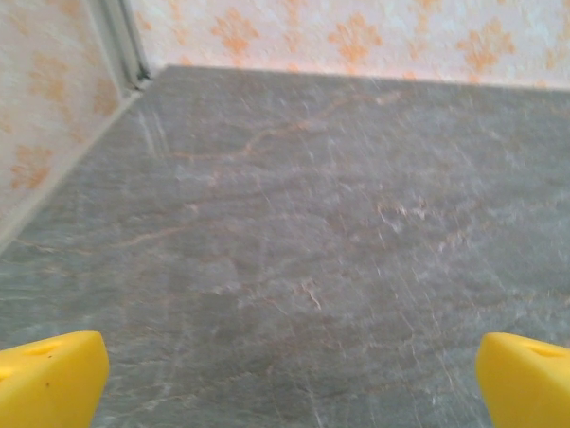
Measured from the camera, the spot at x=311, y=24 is 16.5 inches away.
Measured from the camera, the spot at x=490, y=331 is 8.5 inches away.
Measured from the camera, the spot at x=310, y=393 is 7.7 inches away.
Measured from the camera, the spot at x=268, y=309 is 9.1 inches away.
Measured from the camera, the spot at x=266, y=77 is 17.4 inches away.
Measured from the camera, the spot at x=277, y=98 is 16.0 inches away.
